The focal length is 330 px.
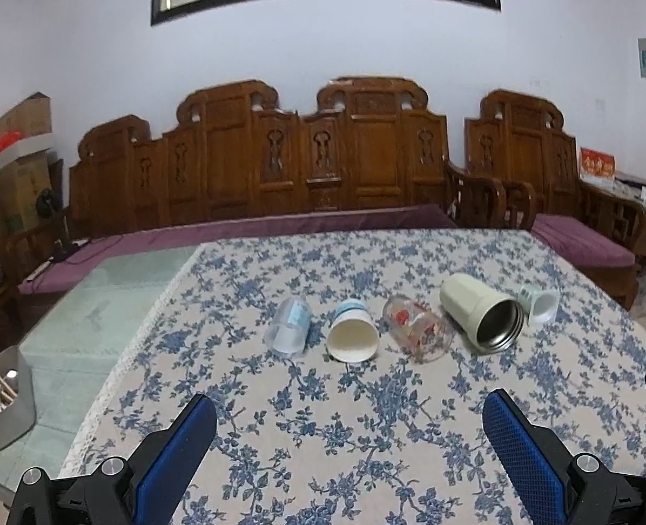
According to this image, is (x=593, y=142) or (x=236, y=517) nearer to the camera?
(x=236, y=517)

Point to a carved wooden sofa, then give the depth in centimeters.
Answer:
[351,161], 148.7 centimeters

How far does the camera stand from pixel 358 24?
1.297 meters

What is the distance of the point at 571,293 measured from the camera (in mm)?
559

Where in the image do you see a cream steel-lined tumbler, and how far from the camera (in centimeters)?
(481, 314), 40.2 centimeters

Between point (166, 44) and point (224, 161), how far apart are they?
78.6 centimetres

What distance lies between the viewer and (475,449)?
288mm

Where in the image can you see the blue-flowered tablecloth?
(351,448)

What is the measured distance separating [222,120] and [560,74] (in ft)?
6.000

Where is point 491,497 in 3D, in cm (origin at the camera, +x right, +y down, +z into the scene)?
(16.1, 22.5, 23.0)

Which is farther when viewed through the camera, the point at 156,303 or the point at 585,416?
the point at 156,303

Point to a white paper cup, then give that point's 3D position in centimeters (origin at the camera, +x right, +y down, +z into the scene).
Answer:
(352,332), at (3.9, 9.3, 43.0)

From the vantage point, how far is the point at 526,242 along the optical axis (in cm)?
81.6

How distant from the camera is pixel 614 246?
40.10 inches

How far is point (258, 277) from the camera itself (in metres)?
0.702

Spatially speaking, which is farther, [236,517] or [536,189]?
[536,189]

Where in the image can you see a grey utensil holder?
[6, 404]

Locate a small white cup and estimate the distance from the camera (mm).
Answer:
(540, 303), 468 mm

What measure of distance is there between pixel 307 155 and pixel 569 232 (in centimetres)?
122.7

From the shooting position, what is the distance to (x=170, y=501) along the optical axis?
69 millimetres

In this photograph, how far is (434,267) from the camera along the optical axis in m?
0.694

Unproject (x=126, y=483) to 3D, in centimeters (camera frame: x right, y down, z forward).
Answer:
(-5.2, 5.3, 5.9)

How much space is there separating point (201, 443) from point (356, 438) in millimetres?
275
